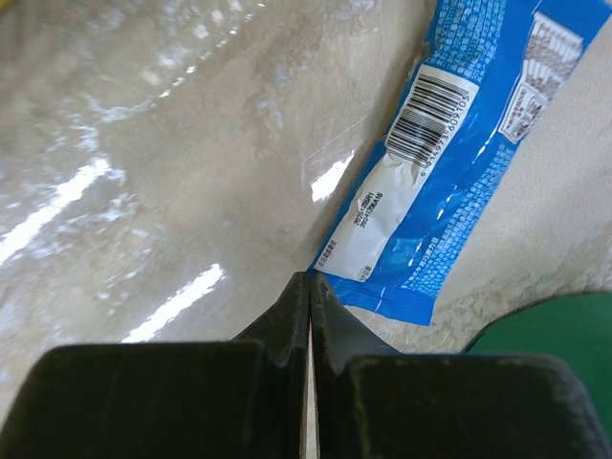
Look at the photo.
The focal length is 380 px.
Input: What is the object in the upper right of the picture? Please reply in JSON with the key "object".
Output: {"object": "blue plastic wrapper"}
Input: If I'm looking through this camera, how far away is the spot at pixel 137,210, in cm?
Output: 14.6 cm.
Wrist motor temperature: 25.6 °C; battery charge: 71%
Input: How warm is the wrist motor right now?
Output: 25.6 °C
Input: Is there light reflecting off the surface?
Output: Yes, in several spots.
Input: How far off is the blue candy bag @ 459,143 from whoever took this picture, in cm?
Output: 13.6 cm.
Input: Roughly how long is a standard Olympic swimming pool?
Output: An Olympic swimming pool is 50 metres long.
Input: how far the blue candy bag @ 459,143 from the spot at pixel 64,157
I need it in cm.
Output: 14.4 cm.
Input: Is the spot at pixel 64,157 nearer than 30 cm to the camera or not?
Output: Yes.
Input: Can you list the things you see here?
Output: Blue wrapper, green object, black gripper, shiny beige surface
